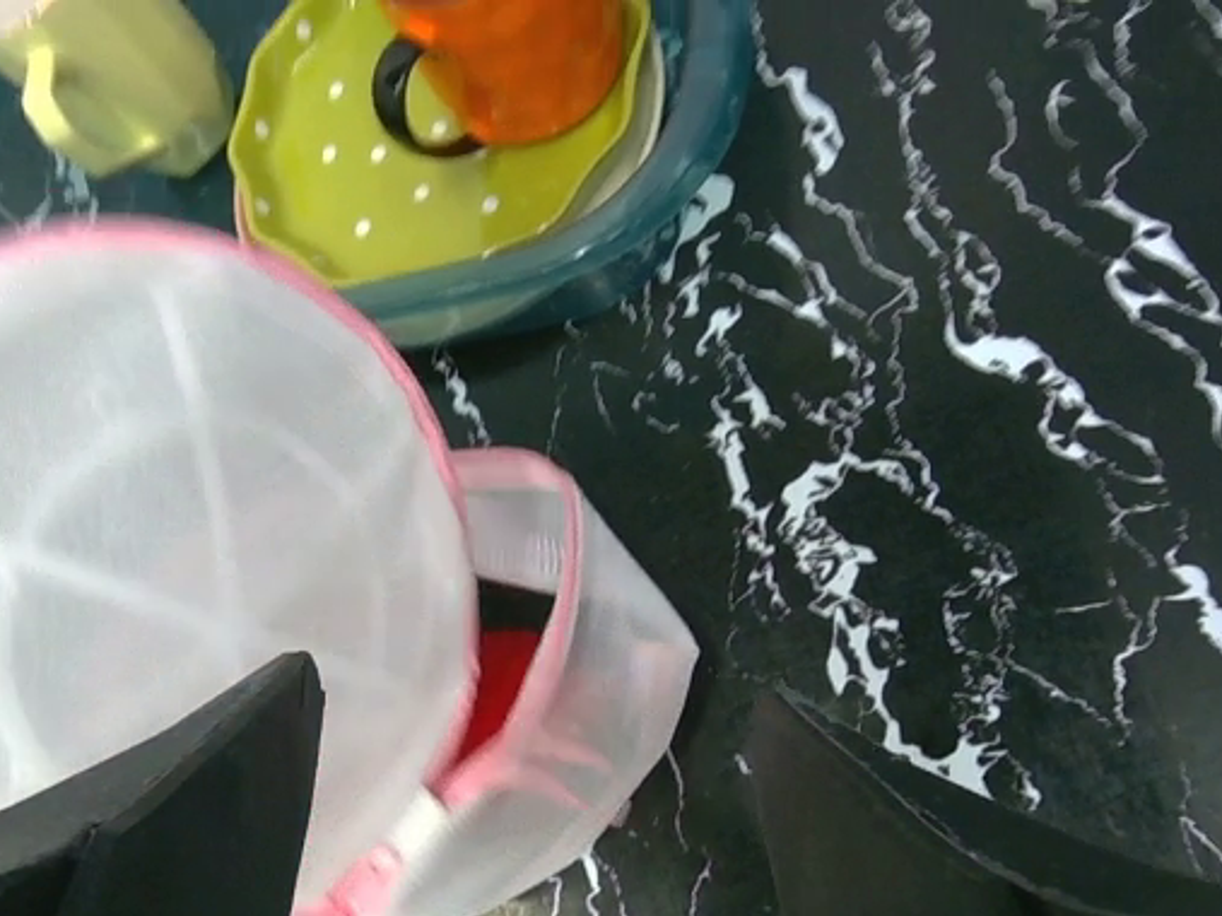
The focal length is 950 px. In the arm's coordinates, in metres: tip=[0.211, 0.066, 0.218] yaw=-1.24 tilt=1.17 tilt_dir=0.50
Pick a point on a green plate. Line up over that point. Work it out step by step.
Green plate: at (333, 169)
Going straight down, the gripper lands at: (750, 782)
Error right in the image ≈ -0.162 m
Error up in the image ≈ 0.278 m
Image right, in the arm's axes = (cos(yaw), sin(yaw)) = (cos(-1.24), sin(-1.24)) = (0.325, -0.946)
Image up, in the arm's axes = (-sin(yaw), cos(yaw)) = (0.946, 0.325)
Move = error right * image right + error up * image up = -0.162 * (0.325, -0.946) + 0.278 * (0.946, 0.325) = (0.210, 0.244) m
Target = tip + move = (0.211, 0.066) + (0.210, 0.244) = (0.421, 0.310) m
Length of the move = sqrt(0.210^2 + 0.244^2) = 0.322 m
Lined up before moving (within 0.02 m)? 0.322 >= 0.02, so no
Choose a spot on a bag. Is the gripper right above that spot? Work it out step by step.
Bag: at (584, 639)
Going straight down, the gripper lands at: (750, 782)
Error right in the image ≈ -0.030 m
Error up in the image ≈ 0.037 m
Image right, in the arm's axes = (cos(yaw), sin(yaw)) = (cos(-1.24), sin(-1.24)) = (0.325, -0.946)
Image up, in the arm's axes = (-sin(yaw), cos(yaw)) = (0.946, 0.325)
Move = error right * image right + error up * image up = -0.030 * (0.325, -0.946) + 0.037 * (0.946, 0.325) = (0.025, 0.040) m
Target = tip + move = (0.211, 0.066) + (0.025, 0.040) = (0.236, 0.106) m
Length of the move = sqrt(0.025^2 + 0.040^2) = 0.047 m
Lined up (within 0.02 m)? 0.047 >= 0.02, so no
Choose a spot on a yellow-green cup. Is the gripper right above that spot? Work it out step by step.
Yellow-green cup: at (116, 71)
Going straight down, the gripper lands at: (750, 782)
Error right in the image ≈ -0.240 m
Error up in the image ≈ 0.312 m
Image right, in the arm's axes = (cos(yaw), sin(yaw)) = (cos(-1.24), sin(-1.24)) = (0.325, -0.946)
Image up, in the arm's axes = (-sin(yaw), cos(yaw)) = (0.946, 0.325)
Move = error right * image right + error up * image up = -0.240 * (0.325, -0.946) + 0.312 * (0.946, 0.325) = (0.217, 0.328) m
Target = tip + move = (0.211, 0.066) + (0.217, 0.328) = (0.428, 0.394) m
Length of the move = sqrt(0.217^2 + 0.328^2) = 0.393 m
Lined up (within 0.02 m)? 0.393 >= 0.02, so no
